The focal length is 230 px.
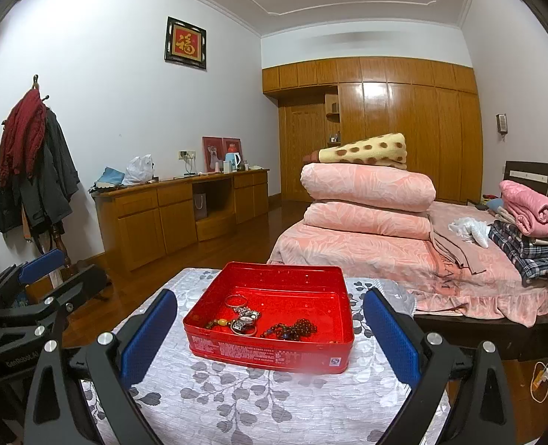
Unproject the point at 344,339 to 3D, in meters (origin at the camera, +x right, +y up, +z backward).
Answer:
(0.118, -0.194, -0.330)

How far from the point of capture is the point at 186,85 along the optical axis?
2150 millimetres

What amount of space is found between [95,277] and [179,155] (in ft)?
8.053

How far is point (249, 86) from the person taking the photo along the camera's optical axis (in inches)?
124.34

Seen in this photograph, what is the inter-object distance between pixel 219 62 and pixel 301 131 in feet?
6.288

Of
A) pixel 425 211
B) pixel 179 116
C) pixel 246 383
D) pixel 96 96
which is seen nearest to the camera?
pixel 246 383

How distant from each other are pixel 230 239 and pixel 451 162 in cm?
312.6

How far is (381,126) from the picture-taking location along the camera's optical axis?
9.224 ft

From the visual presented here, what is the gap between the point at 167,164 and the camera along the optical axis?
2.137m

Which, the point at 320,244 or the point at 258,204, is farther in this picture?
the point at 258,204

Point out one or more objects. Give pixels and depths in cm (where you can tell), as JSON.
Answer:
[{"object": "grey leaf-pattern cloth", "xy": [232, 404], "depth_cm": 21.9}, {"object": "coat rack", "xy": [35, 81]}, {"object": "ring", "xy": [233, 304]}, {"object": "wooden sideboard", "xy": [181, 211], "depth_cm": 183.6}, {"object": "dark bead bracelet", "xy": [295, 326]}, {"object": "red tin box", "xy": [269, 350], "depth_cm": 26.8}]

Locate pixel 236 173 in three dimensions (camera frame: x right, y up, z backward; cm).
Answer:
(-40.6, 53.1, -240.4)

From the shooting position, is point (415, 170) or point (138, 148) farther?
point (415, 170)

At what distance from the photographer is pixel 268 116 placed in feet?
12.279

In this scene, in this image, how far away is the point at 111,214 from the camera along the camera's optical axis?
4.461 feet

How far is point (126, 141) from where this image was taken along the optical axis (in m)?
1.665

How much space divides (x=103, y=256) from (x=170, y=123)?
4.873ft

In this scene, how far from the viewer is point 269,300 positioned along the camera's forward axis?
0.460 meters
